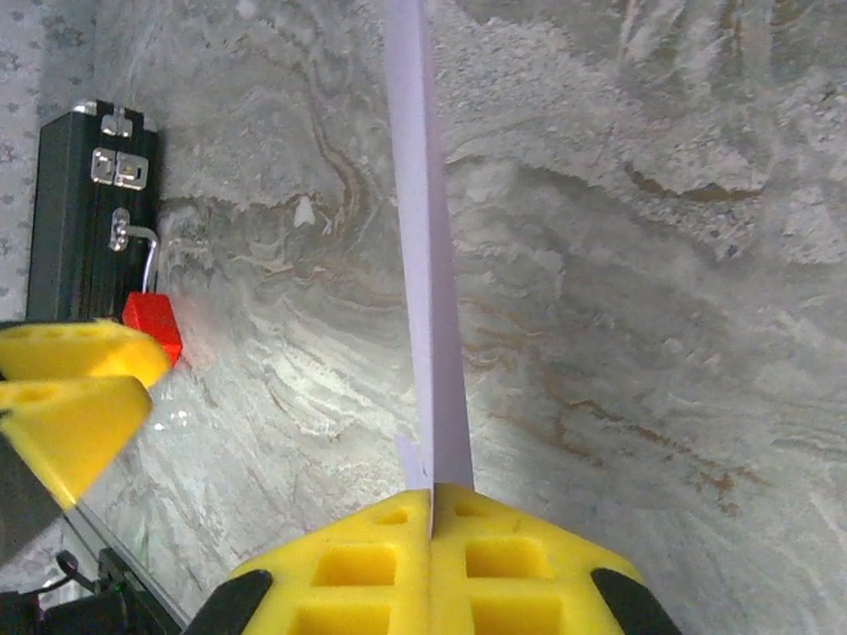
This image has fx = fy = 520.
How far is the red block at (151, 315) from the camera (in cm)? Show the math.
Real size ≈ 5.7 cm
Endpoints: (128, 295), (181, 340)
Size in pixels = √((181 - 128)² + (340 - 295)²) = 70 px
Depth = focal length · real size / size in pixels = 520 · 5.7 / 70 = 42.3 cm
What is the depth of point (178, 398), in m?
0.422
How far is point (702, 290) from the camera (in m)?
0.147
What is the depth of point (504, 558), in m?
0.072
